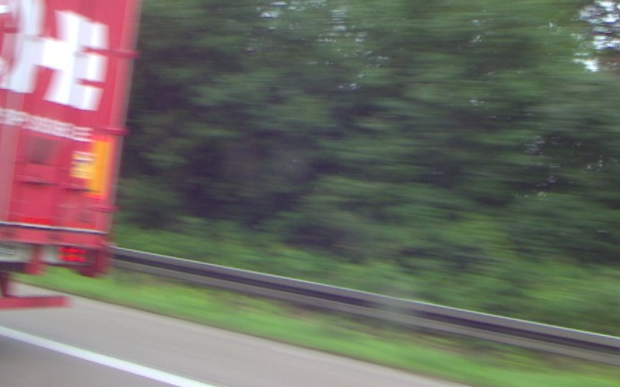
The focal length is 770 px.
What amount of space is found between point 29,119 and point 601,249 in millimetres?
11652

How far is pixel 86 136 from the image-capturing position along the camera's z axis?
6.22 meters

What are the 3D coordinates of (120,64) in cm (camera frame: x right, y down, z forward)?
(-159, -104, 652)

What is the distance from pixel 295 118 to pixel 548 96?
495 centimetres

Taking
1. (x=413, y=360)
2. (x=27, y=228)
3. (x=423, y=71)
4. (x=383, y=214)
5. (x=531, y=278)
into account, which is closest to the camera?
(x=27, y=228)

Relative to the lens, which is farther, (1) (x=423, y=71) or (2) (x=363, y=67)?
(1) (x=423, y=71)

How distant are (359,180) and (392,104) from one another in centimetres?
171

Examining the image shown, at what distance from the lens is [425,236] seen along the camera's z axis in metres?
14.9

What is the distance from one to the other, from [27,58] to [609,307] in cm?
962

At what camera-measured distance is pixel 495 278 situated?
13713mm

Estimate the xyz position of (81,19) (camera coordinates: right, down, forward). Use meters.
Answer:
(-1.77, -1.29, 5.97)

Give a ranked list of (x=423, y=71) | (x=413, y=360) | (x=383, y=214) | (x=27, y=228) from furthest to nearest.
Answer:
(x=423, y=71) > (x=383, y=214) > (x=413, y=360) > (x=27, y=228)

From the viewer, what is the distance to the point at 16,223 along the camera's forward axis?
5.65 metres

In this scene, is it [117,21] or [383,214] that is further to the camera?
[383,214]

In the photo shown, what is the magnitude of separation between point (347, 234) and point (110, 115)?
10102mm

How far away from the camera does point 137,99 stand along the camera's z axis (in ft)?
22.0

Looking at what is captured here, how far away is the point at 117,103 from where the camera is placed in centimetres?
651

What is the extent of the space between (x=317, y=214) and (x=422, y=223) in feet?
7.39

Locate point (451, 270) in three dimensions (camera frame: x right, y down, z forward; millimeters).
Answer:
(2631, 1380, 14229)

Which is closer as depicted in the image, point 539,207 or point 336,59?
point 539,207

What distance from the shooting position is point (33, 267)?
5978 millimetres

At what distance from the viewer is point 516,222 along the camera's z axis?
14235mm

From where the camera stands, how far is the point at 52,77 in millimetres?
5811
